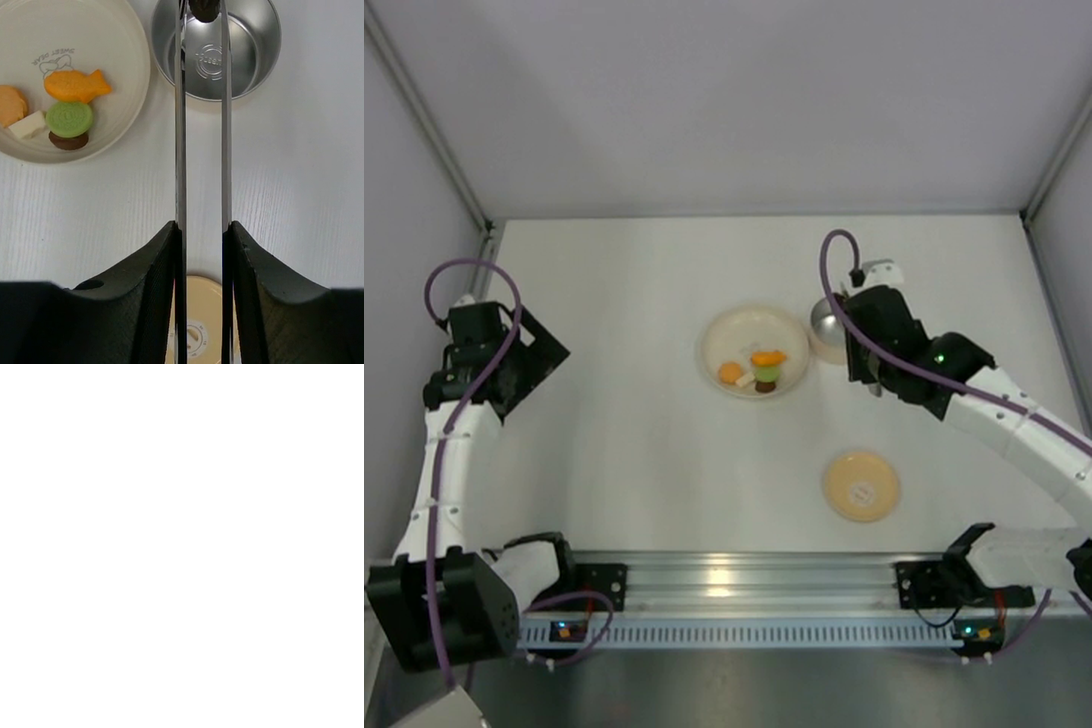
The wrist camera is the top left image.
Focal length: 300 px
**Question:** Camera view: the pale white block at (28, 125) left or right of the gripper?
**Answer:** left

**Question:** Which is closest to the gripper fingers — the dark brown disc at (68, 141) or the plate at (119, 34)?
**Answer:** dark brown disc

**Question:** How far apart are the fingertips and the orange fish at (77, 85), in mm? Roughly is fine. Leave out the unit.
**Answer:** 222

